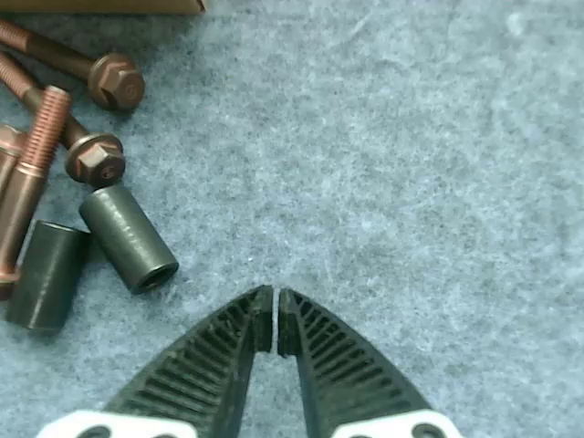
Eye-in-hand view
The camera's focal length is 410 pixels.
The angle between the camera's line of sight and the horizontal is 79 degrees.
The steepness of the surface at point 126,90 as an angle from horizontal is 80 degrees.
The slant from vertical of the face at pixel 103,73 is 70 degrees.
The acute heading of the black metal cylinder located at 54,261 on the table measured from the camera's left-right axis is 76 degrees.
